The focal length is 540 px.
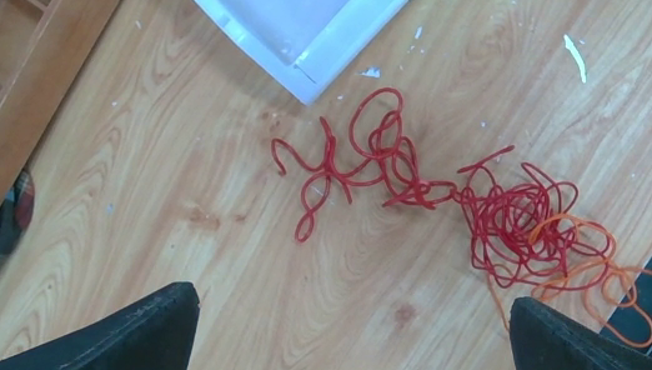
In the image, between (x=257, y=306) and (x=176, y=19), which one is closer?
(x=257, y=306)

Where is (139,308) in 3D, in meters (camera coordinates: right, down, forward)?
(-0.042, 0.028, 0.122)

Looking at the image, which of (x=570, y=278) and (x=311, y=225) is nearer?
(x=570, y=278)

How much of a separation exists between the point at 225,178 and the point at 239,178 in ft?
0.036

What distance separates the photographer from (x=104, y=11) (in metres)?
0.430

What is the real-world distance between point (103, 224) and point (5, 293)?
11.1cm

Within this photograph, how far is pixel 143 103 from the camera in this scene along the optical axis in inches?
17.15

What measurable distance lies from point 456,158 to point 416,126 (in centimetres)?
3.6

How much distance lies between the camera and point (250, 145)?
41.1cm

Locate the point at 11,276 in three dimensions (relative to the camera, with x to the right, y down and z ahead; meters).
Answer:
(-0.263, 0.077, 0.458)

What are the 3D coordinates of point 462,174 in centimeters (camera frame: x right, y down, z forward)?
(9.5, -0.7, 37.1)

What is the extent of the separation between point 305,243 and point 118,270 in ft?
0.516

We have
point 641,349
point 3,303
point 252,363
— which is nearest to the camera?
point 641,349

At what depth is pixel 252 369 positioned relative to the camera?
401 millimetres

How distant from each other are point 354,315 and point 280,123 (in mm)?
151

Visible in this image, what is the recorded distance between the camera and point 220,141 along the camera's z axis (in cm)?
41.7

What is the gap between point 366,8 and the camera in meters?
0.353

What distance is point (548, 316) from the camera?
0.116 m

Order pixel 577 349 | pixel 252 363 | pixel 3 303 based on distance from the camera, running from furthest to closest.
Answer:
pixel 3 303 → pixel 252 363 → pixel 577 349

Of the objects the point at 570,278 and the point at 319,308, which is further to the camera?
the point at 319,308

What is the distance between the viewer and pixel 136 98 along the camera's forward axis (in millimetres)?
437

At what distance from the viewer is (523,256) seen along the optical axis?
0.355 m

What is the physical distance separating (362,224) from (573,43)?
0.187m
